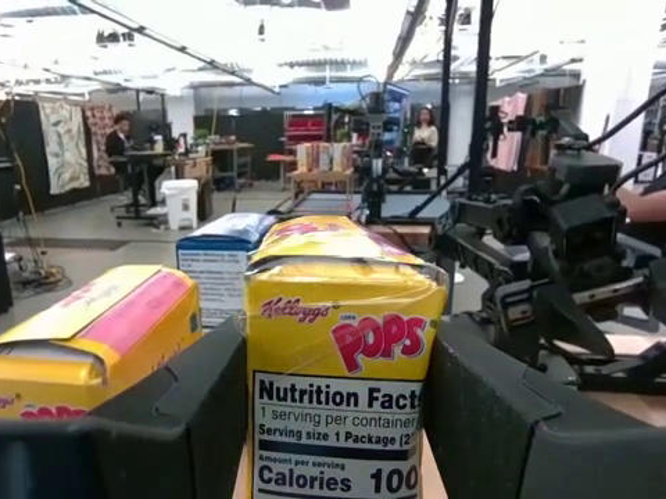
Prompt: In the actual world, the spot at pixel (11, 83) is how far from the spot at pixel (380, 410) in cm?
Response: 656.3 centimeters.

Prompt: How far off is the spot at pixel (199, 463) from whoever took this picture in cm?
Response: 6.2 centimeters.

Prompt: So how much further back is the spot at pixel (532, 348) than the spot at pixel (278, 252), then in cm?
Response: 50.6 centimeters.

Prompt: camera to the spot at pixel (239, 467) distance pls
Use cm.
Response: 8.8 centimeters.

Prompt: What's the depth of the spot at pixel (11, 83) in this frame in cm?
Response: 501.9 centimeters.

